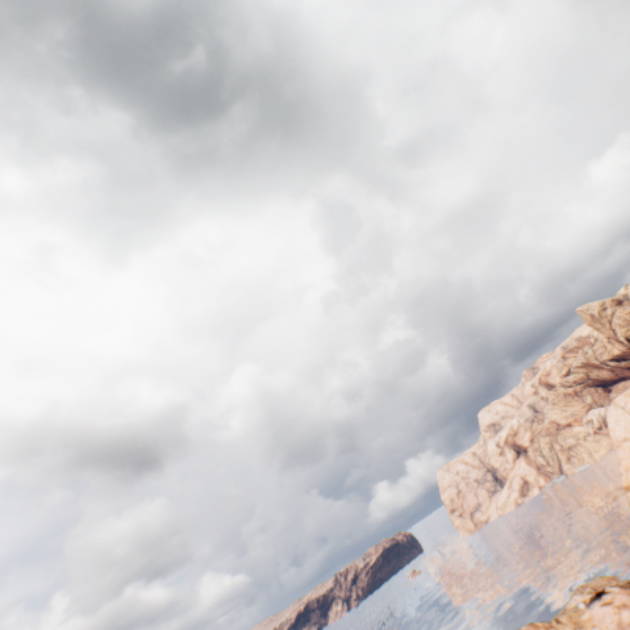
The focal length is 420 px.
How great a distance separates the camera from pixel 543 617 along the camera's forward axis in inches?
2772

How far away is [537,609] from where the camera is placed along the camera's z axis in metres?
74.7

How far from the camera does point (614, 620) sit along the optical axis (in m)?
20.8

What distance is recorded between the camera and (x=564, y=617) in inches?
895

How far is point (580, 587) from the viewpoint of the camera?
66.6 m

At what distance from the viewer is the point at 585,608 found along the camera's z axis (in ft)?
73.7
